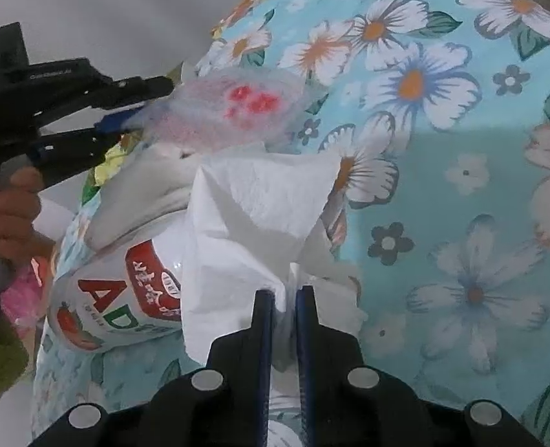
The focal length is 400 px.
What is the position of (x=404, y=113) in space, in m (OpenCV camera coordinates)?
(0.058, -0.049, 0.166)

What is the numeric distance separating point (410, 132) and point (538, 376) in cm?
11.0

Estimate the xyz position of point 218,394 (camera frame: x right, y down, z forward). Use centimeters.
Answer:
(-1.1, 3.4, 7.3)

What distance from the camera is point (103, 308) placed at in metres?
0.197

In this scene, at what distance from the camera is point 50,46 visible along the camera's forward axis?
94.2 centimetres

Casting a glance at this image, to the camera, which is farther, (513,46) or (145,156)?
(145,156)

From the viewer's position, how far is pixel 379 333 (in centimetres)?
13.1

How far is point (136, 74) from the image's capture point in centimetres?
108.3

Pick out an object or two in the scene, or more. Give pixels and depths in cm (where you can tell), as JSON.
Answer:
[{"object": "red-and-white printed packet", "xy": [120, 297], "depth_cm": 18.7}, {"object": "crumpled white tissue", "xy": [259, 219]}]

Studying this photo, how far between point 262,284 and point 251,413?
4.9 centimetres

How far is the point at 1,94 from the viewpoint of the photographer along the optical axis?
184 mm

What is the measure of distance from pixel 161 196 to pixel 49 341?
0.276m

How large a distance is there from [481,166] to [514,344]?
65 millimetres

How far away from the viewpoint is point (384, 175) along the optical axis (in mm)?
159

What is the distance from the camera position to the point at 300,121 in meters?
0.219

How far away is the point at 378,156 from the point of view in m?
0.167

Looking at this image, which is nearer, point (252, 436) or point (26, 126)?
point (252, 436)

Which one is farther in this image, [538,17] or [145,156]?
[145,156]
